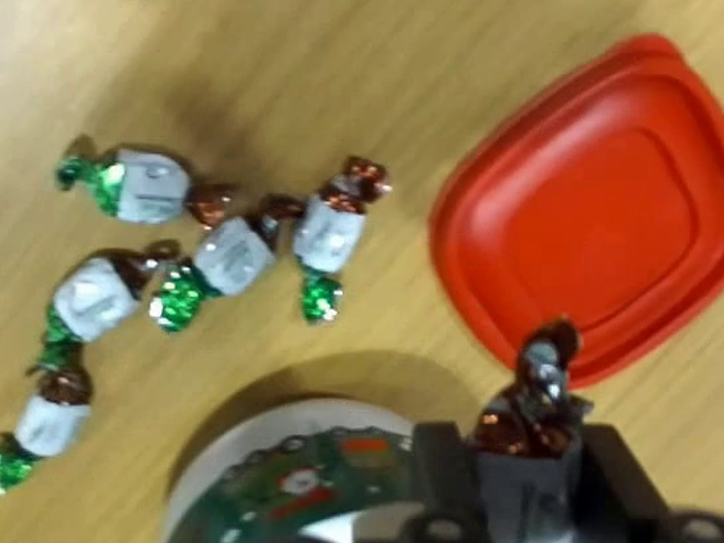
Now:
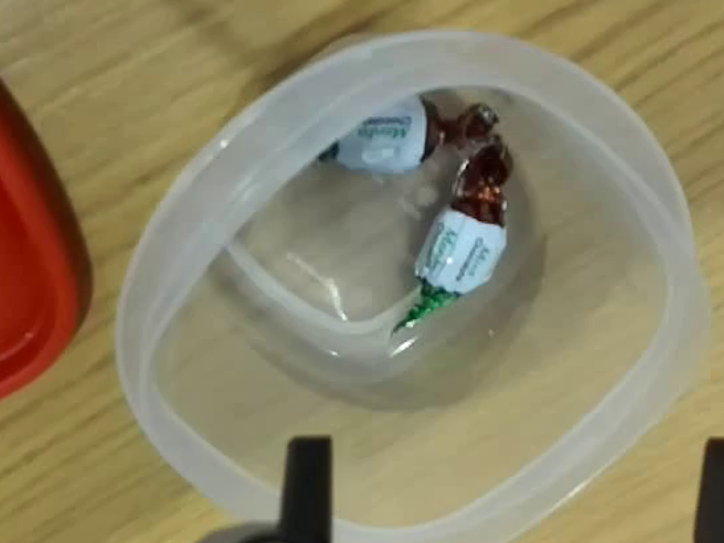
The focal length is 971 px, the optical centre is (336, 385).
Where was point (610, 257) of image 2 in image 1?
out of view
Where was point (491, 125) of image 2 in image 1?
out of view
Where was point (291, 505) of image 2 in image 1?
on the gripper
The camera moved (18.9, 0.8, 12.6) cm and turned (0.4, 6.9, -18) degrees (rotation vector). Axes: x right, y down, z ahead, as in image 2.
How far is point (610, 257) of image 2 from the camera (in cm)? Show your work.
In image 1: out of view, so can't triangulate
Estimated depth ≈ 29.2 cm
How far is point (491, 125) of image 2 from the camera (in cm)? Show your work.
In image 1: out of view, so can't triangulate
Estimated depth ≈ 25.4 cm
